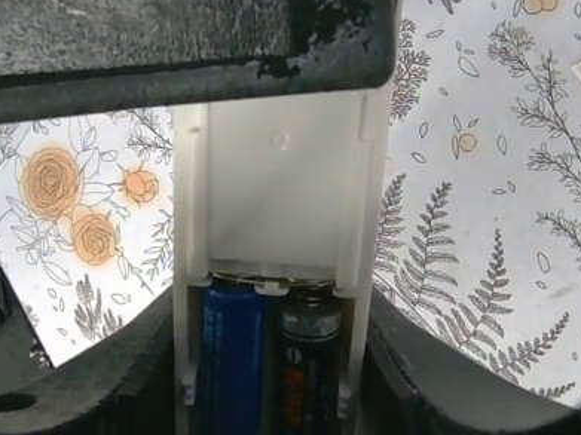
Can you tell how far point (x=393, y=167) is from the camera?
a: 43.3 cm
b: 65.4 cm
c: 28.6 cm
c
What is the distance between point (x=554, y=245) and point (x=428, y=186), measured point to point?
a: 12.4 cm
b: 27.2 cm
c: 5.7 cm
c
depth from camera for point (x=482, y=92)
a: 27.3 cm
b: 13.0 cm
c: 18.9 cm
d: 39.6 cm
a
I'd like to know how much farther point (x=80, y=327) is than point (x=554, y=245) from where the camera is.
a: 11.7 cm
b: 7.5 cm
b
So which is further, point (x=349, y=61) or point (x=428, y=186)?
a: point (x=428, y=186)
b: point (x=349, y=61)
a
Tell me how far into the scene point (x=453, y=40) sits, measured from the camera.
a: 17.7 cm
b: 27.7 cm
b
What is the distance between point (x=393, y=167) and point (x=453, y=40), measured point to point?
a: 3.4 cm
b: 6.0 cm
b
